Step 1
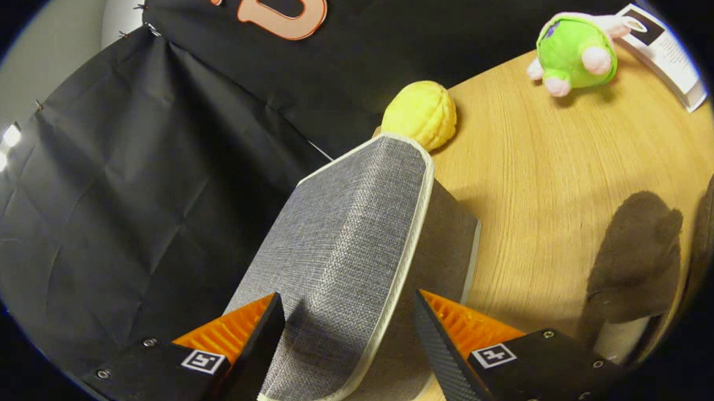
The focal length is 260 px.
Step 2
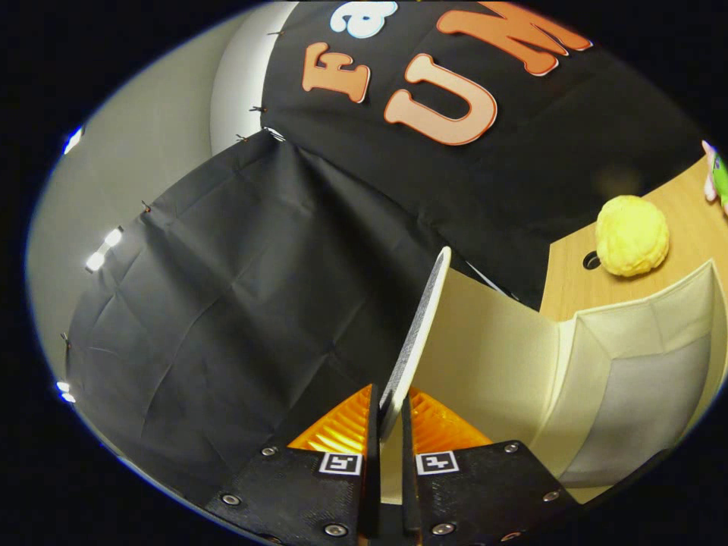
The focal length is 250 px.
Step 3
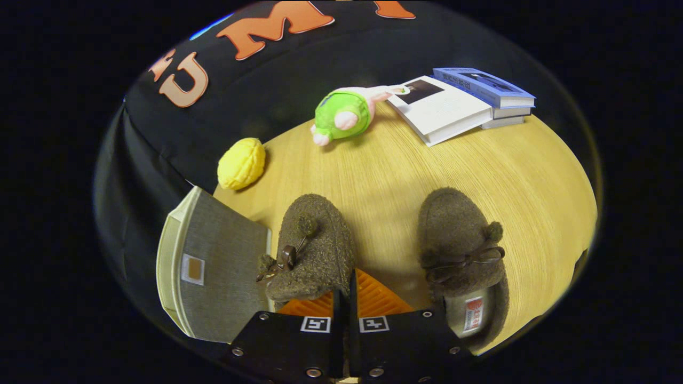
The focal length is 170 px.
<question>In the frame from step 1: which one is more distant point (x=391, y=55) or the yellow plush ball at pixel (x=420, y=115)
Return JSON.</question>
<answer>{"answer": "point (x=391, y=55)"}</answer>
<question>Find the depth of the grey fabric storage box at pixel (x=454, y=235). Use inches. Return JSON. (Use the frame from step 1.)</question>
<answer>{"answer_in": 9.7}</answer>
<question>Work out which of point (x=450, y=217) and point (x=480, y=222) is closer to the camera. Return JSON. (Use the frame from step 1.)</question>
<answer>{"answer": "point (x=450, y=217)"}</answer>
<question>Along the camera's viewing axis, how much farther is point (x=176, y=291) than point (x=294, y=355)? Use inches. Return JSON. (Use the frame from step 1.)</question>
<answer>{"answer_in": 21.3}</answer>
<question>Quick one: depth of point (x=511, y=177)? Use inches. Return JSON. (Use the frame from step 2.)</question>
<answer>{"answer_in": 23.2}</answer>
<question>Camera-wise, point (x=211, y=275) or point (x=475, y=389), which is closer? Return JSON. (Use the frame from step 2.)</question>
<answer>{"answer": "point (x=475, y=389)"}</answer>
